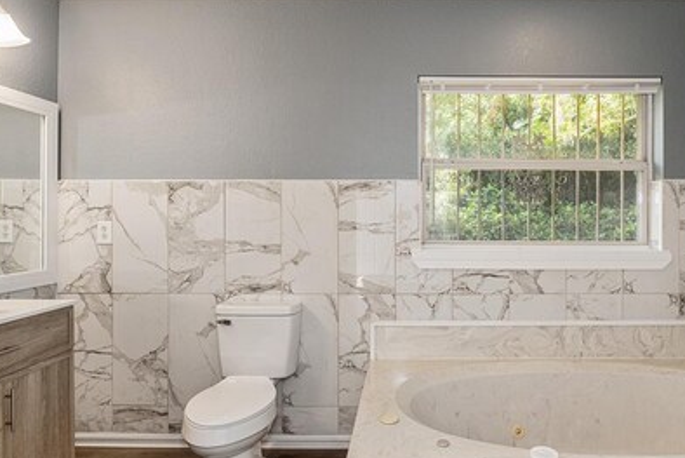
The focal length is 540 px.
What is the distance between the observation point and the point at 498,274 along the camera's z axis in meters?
2.52

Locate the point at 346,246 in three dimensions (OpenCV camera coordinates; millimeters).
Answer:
(31, 84, 2635)

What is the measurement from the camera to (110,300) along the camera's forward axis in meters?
2.81

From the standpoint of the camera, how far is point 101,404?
9.26ft

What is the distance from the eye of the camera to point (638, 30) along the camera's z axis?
2.44 metres

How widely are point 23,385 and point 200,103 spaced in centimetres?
142

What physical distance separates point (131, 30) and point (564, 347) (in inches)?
103

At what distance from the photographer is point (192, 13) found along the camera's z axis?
273 cm

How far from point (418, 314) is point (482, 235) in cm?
51

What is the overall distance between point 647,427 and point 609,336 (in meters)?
0.42

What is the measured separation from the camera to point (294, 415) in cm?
268

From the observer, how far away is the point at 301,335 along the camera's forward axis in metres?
2.66

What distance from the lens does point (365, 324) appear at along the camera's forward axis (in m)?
2.62

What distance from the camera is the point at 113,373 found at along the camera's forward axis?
9.24 ft

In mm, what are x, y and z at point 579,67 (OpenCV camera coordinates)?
(1156, -787, 2485)

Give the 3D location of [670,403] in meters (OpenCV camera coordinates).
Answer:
(1.41, 0.75, 2.16)

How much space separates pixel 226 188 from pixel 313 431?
1261 millimetres

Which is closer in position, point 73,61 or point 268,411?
point 268,411

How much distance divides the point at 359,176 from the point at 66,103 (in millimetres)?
1495

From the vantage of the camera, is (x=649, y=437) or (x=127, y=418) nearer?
(x=649, y=437)
